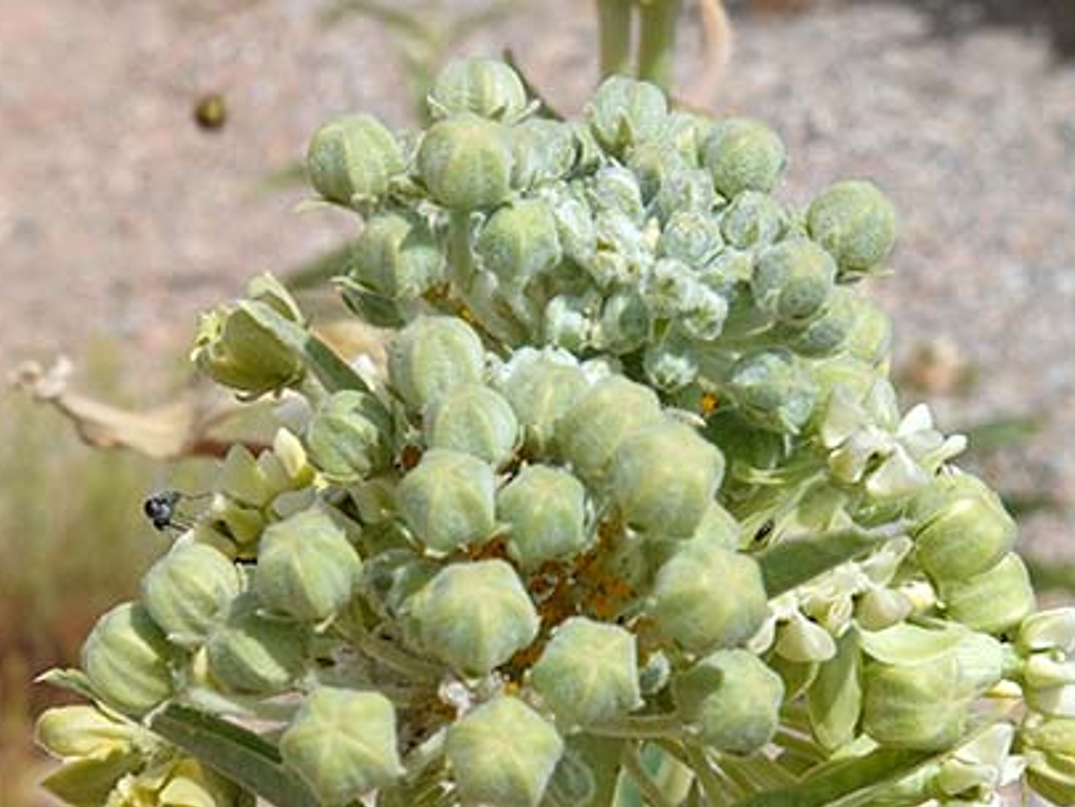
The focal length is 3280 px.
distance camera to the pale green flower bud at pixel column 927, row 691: 27.8 cm.
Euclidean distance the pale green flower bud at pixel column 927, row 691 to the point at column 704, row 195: 4.7 cm.
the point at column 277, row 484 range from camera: 29.3 cm.
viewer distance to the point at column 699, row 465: 26.2 cm.
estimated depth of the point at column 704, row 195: 28.3 cm.
